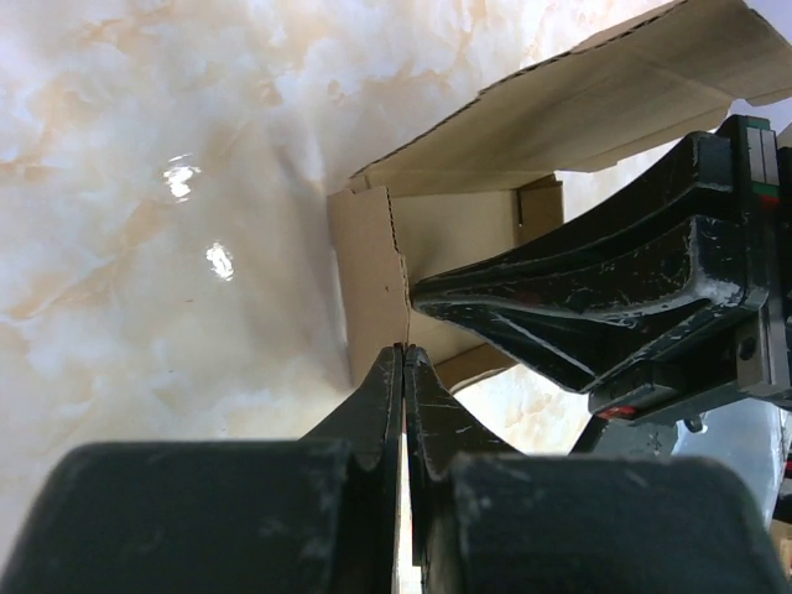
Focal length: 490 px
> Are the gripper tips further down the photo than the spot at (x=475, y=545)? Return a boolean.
false
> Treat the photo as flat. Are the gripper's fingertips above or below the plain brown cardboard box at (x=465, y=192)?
below
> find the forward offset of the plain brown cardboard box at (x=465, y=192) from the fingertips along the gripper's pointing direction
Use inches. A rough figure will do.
4 inches
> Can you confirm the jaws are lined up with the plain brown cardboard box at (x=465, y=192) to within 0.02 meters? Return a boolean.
false
